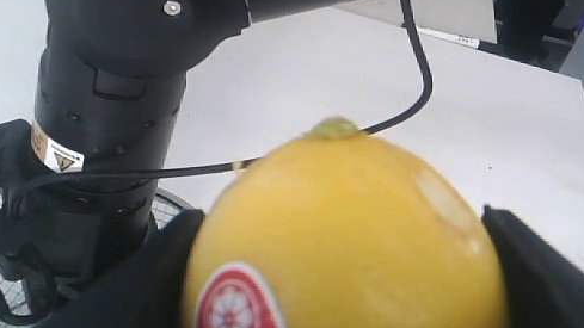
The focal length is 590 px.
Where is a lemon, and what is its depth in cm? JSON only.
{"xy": [351, 240], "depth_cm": 8.5}
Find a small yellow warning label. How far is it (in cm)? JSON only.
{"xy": [53, 149], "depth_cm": 26.1}
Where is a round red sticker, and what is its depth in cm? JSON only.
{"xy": [241, 325], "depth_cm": 8.3}
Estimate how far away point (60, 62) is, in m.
0.235
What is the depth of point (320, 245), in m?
0.085
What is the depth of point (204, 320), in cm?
8.7
